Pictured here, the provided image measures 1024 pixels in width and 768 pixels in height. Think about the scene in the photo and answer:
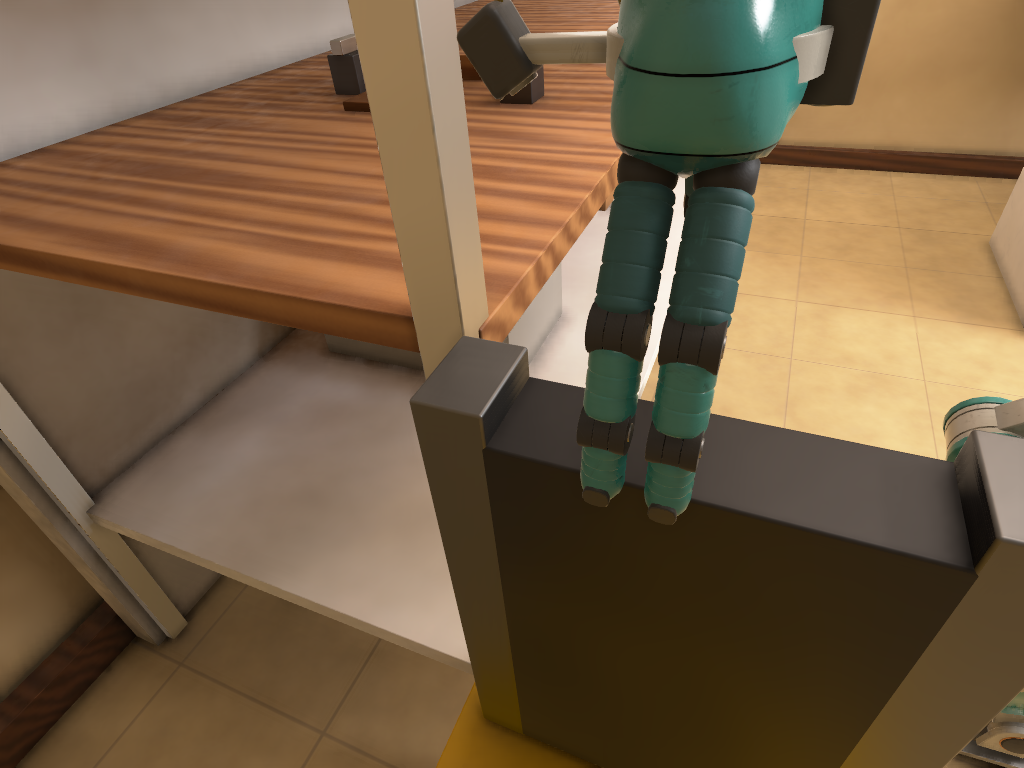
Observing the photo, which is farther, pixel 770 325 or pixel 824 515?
pixel 770 325

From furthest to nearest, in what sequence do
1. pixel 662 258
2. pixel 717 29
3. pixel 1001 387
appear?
pixel 1001 387 → pixel 662 258 → pixel 717 29

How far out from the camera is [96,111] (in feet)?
2.83

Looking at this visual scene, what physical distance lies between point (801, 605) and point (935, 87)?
122.25 inches

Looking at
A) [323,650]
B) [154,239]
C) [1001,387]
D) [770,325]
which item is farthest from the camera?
[770,325]

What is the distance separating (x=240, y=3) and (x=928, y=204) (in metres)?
2.58

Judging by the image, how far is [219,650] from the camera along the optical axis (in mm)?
1134

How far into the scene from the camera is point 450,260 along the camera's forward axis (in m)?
0.33

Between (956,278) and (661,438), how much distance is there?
2.32 m

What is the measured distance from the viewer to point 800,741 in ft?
1.11

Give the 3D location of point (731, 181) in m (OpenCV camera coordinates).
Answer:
(0.062, -0.057, 0.168)

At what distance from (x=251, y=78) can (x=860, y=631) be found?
122.6 centimetres

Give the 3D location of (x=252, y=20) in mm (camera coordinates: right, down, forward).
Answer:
(-468, -656, 1073)

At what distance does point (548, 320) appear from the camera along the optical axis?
3.997 ft

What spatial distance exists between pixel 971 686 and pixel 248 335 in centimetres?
122.1

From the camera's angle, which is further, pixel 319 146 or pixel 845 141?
pixel 845 141

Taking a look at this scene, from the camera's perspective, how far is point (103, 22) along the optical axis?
847 millimetres

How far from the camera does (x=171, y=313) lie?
103.6cm

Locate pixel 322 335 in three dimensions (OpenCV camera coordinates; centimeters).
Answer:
(-41.4, -10.6, 129.9)

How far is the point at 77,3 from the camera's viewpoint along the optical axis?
81.3cm

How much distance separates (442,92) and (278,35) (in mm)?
1074

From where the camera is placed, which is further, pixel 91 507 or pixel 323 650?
pixel 323 650

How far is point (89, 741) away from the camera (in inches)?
40.20
